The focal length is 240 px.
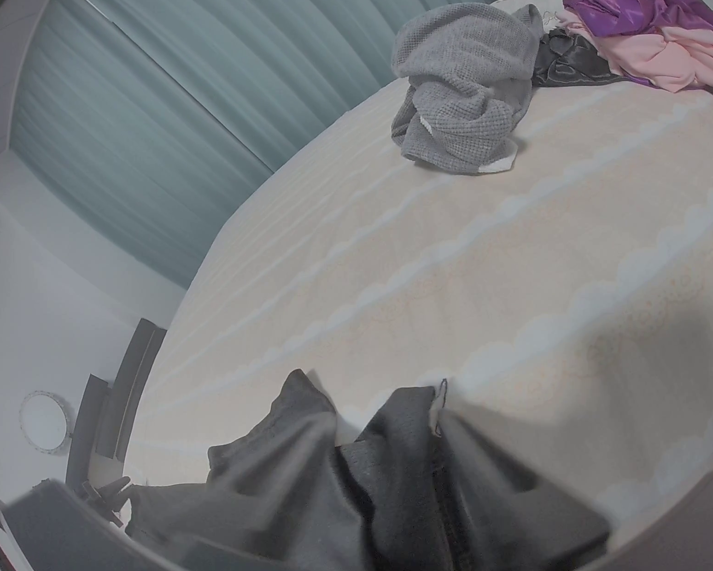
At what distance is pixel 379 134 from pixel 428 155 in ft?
0.814

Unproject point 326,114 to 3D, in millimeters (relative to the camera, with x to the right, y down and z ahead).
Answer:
(-178, -920, 1137)

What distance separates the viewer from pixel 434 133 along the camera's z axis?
0.173m

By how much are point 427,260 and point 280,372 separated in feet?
0.477

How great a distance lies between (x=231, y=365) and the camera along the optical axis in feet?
0.834

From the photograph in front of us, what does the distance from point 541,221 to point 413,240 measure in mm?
87

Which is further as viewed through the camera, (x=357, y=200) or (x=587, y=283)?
(x=357, y=200)

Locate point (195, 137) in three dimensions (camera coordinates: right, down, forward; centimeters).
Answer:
(-98.5, -88.7, 115.8)

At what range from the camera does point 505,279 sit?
11.0 centimetres

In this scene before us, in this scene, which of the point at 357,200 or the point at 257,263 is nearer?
the point at 357,200

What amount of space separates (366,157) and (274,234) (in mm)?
203

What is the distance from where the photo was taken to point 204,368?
0.310m

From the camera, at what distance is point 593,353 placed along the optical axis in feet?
0.219

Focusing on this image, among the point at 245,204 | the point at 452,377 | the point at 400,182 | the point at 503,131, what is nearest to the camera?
the point at 452,377

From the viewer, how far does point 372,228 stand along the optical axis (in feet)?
0.710

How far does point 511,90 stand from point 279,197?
0.556 m

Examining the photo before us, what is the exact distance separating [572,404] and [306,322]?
18.8 centimetres

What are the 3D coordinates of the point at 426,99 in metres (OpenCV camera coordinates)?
(0.056, -0.158, 0.166)

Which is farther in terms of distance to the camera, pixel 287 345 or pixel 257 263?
pixel 257 263

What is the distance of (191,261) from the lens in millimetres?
1922

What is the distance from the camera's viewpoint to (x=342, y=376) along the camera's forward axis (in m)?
0.145

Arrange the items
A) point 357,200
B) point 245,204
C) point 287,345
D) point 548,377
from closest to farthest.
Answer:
1. point 548,377
2. point 287,345
3. point 357,200
4. point 245,204

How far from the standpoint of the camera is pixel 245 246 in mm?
523
